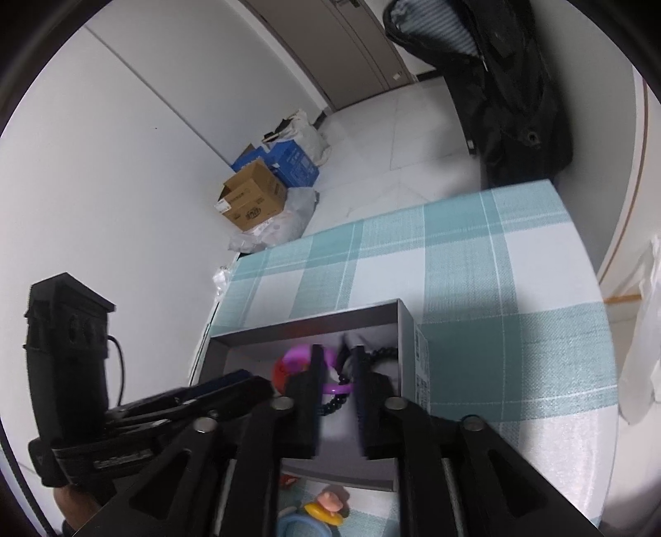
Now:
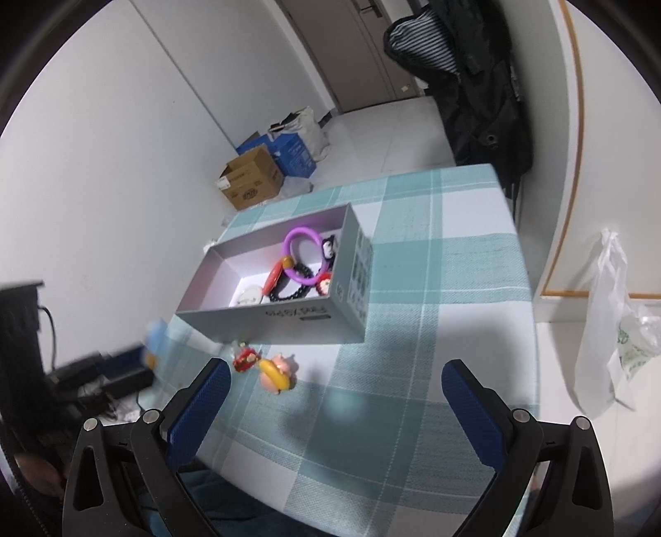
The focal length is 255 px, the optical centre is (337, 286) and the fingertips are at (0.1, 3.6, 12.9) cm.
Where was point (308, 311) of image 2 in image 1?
[367, 486]
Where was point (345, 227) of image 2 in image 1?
[402, 339]
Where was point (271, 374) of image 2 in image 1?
[320, 517]
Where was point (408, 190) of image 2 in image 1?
[457, 229]
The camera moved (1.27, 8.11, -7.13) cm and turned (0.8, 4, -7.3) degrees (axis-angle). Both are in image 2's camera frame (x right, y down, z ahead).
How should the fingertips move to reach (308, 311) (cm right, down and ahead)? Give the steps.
Same point in image 1: (367, 486)
Lens distortion: too large to triangulate
Estimated depth ~ 16.5 cm
Right of the camera = (x - centre x) * depth / focal length = (308 - 337) * 16.5 / 255 = -1.9 cm
Down from the camera = (y - centre y) * depth / focal length = (311 - 286) * 16.5 / 255 = 1.6 cm
From the fingertips = (right, down, depth) - fingertips = (-1.9, 1.6, 16.5) - (0.1, 3.6, 12.9) = (-2.0, -2.0, 3.6) cm
Between the fingers? no
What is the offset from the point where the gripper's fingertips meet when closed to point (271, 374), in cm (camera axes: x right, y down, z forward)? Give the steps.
Same point in image 1: (320, 517)
Lens distortion: too large to triangulate
Estimated depth ~ 18.1 cm
Right of the camera ~ -5.0 cm
Down from the camera ~ 6.6 cm
From the fingertips = (right, down, depth) - fingertips = (-5.0, 6.6, 18.1) - (0.1, 3.6, 12.9) = (-5.1, 3.0, 5.2) cm
Between the fingers? no
